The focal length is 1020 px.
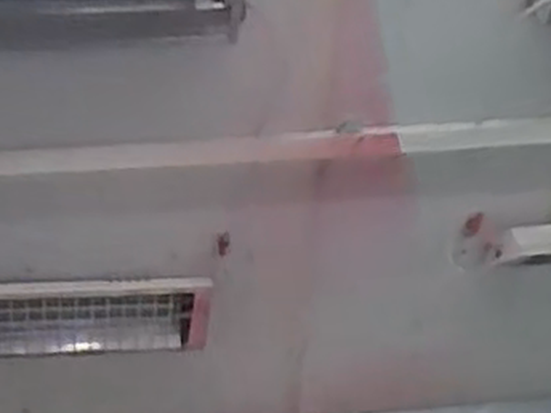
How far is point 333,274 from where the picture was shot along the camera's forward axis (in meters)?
1.851

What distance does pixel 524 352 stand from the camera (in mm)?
2016

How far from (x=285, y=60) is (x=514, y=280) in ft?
2.130

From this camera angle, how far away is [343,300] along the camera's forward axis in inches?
74.47

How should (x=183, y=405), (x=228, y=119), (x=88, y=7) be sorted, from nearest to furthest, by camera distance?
(x=88, y=7)
(x=228, y=119)
(x=183, y=405)

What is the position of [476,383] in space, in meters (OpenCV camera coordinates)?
(0.405, 0.357, 2.060)

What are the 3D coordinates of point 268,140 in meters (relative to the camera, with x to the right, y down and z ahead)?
(-0.011, -0.102, 1.589)

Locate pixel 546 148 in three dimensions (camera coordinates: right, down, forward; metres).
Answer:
(0.448, -0.096, 1.715)

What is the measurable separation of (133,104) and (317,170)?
324mm

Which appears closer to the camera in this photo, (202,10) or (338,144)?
(202,10)

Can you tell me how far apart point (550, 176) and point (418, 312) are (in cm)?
36.5

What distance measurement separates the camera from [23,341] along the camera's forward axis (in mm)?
1617

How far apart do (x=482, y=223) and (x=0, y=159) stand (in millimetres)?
805

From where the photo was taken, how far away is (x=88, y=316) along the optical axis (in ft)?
5.416

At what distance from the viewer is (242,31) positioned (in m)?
1.445

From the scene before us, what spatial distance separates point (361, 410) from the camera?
2.070 metres

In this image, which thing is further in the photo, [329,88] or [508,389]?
[508,389]

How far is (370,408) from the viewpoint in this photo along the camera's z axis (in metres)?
2.058

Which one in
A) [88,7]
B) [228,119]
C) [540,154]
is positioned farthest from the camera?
[540,154]

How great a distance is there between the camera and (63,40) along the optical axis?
139.6 cm

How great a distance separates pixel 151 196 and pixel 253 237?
0.699ft

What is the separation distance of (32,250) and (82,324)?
14.4 cm

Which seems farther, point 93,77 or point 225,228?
point 225,228
